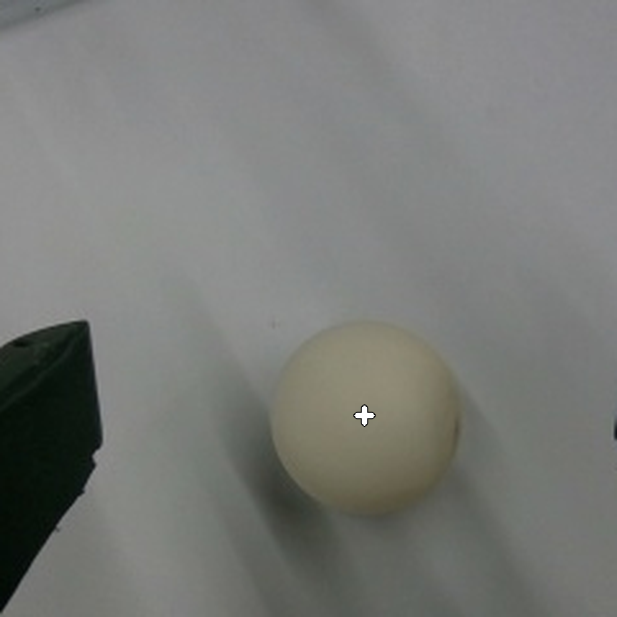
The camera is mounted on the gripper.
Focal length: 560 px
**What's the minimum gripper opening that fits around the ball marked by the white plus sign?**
That'd be about 3.8cm.

